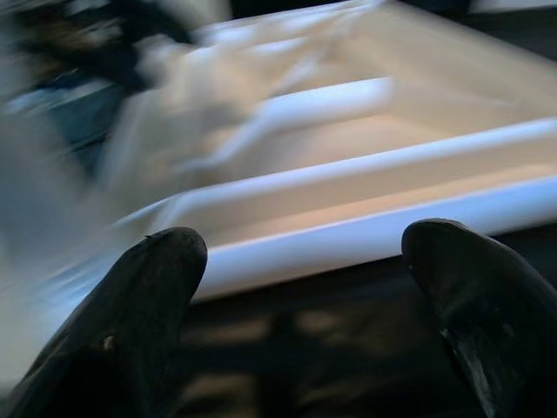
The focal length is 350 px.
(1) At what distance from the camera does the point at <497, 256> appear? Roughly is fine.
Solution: 7 centimetres
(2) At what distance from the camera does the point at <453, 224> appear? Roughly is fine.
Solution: 9 centimetres
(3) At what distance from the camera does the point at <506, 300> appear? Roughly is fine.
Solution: 6 centimetres
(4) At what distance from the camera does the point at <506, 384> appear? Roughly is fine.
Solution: 6 centimetres
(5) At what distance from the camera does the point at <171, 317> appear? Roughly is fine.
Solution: 7 centimetres
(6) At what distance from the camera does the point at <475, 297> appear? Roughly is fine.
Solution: 7 centimetres
